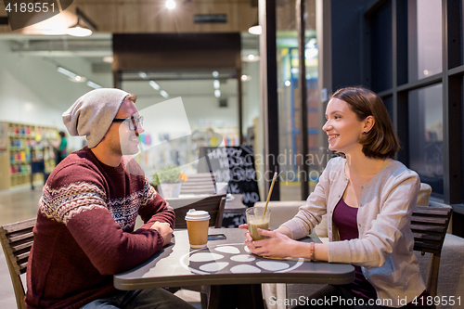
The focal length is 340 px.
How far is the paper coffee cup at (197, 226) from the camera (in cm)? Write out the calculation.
Endpoints: (198, 210), (194, 248)
Real size ~ 15.5 cm
Size in pixels = sqrt((198 - 194)**2 + (248 - 210)**2) = 38 px
Distance = focal length * real size / size in pixels = 340 * 15.5 / 38 = 138.7 cm
